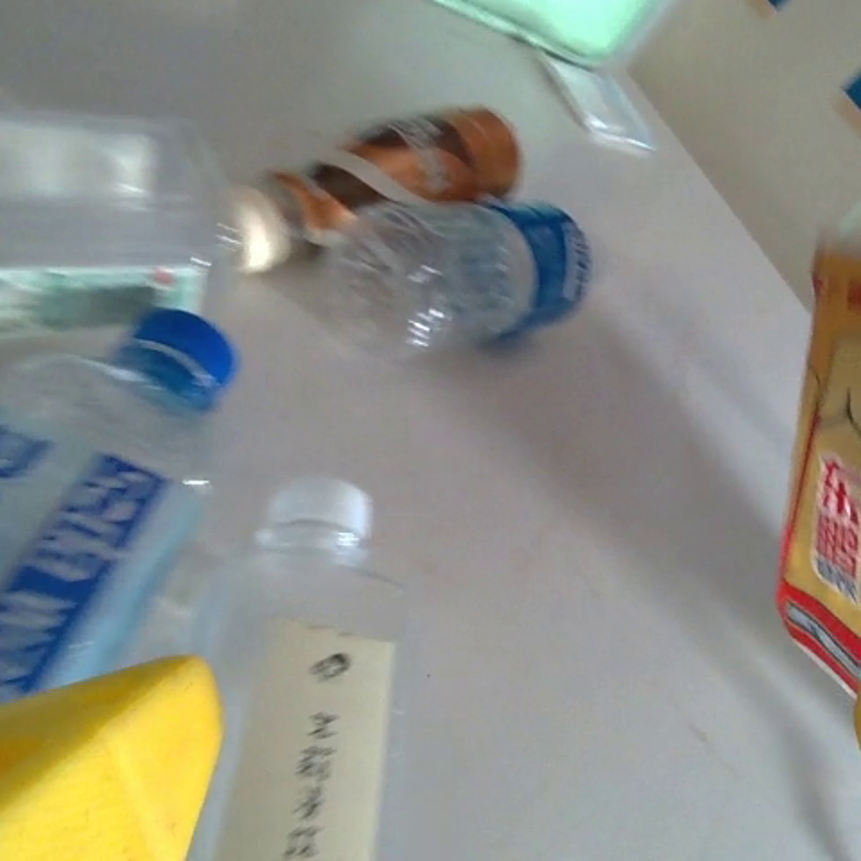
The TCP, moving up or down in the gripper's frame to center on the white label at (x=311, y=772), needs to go 2.5 inches down.
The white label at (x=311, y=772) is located 3.4 inches from the end effector's fingertips.
